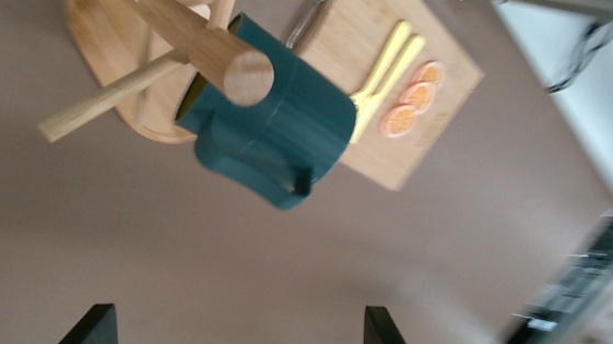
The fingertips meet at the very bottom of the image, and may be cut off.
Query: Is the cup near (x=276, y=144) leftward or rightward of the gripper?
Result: right
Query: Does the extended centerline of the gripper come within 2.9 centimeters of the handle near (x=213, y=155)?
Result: No.
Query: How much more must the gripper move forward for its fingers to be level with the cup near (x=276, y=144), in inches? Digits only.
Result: 3.3
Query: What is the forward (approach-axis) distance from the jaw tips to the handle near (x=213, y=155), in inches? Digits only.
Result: 3.1
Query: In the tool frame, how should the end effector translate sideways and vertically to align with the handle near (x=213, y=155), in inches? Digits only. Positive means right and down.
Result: [-0.8, -2.5]
